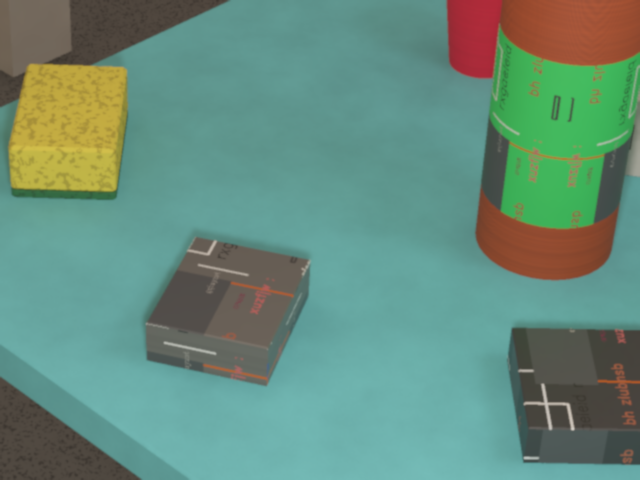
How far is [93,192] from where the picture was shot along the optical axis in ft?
3.92

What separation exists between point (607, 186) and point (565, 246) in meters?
0.05

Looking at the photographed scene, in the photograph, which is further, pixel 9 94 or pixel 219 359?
pixel 9 94

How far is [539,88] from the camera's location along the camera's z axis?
3.526 ft

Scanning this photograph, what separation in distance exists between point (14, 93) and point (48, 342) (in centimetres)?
204.5

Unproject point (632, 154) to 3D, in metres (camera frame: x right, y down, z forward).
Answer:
(0.210, -0.057, 1.238)

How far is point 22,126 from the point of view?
3.913 feet

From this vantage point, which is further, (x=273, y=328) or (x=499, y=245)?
(x=499, y=245)

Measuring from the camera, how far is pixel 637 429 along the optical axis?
100.2cm

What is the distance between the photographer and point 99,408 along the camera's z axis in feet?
3.40

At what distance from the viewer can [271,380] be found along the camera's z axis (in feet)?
3.48

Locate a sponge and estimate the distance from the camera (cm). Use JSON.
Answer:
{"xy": [69, 132], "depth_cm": 118.9}

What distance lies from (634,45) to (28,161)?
1.279 feet

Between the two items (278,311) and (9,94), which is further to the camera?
(9,94)

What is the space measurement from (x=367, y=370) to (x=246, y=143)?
247 mm

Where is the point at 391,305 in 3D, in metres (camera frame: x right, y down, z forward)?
(0.043, 0.040, 1.123)

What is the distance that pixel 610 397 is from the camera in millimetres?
1022

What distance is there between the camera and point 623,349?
3.467 ft
